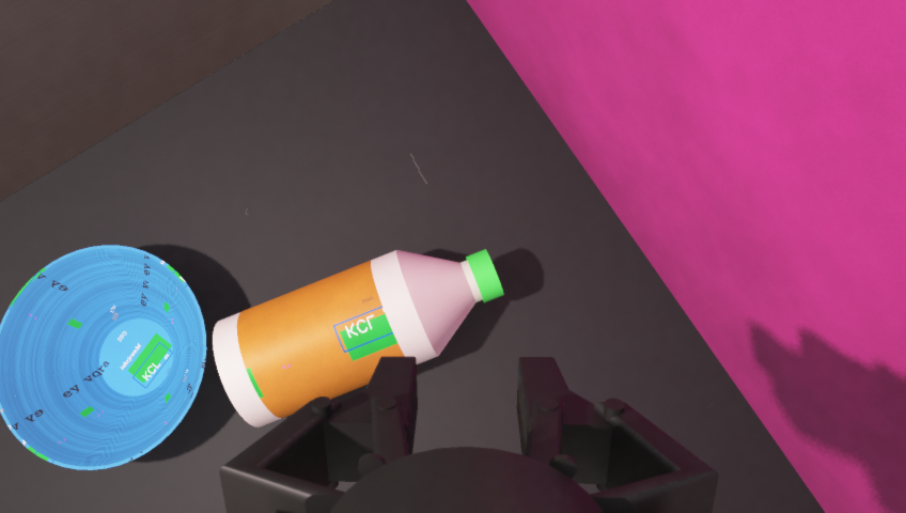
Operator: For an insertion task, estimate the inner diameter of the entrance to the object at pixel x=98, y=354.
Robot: Approximately 5.2 inches
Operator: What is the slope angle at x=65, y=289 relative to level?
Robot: Approximately 48°
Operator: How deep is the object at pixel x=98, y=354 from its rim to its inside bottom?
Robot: Approximately 1.7 inches
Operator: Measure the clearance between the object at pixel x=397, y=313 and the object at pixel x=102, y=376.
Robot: Approximately 0.4 inches
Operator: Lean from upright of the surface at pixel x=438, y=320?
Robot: Approximately 41°
